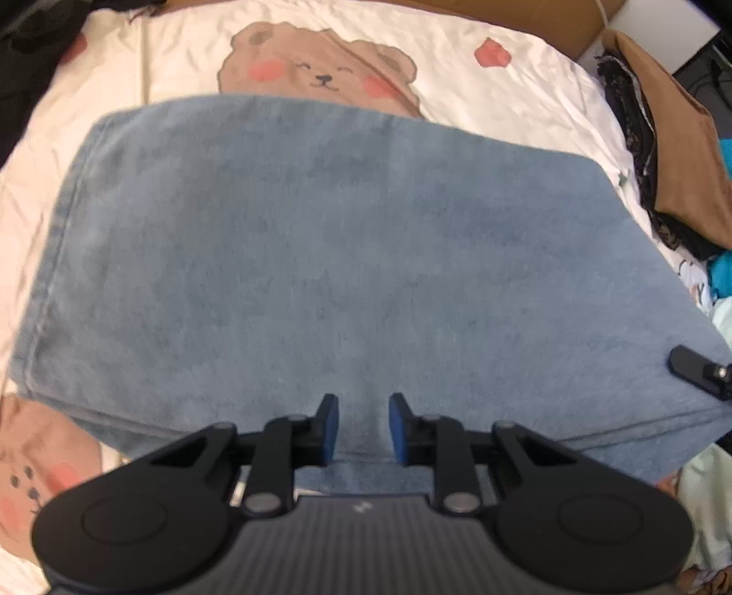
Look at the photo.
**Question:** Would you say the spot at [268, 448] lies more than 6 cm from where the camera is?
**Answer:** Yep

**Question:** What's the distance to the spot at [617, 190] from the camera position (cm)?
**Answer:** 31.2 cm

**Question:** Depth estimate for the spot at [278, 260], please. In cm, please.
**Answer:** 20.2 cm

**Question:** From where the camera sits, does the spot at [222, 281] lie nearer than the spot at [367, 118]?
**Answer:** Yep

